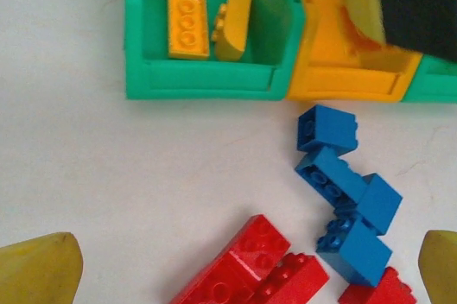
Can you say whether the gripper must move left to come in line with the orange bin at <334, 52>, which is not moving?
no
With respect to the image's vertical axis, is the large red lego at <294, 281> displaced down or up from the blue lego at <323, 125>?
down
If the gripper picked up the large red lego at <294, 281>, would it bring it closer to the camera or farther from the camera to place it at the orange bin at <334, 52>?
farther
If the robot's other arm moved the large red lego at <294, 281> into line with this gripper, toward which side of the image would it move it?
left
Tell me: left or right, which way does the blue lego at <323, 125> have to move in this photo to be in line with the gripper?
left
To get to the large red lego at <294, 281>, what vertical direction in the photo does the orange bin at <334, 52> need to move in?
down
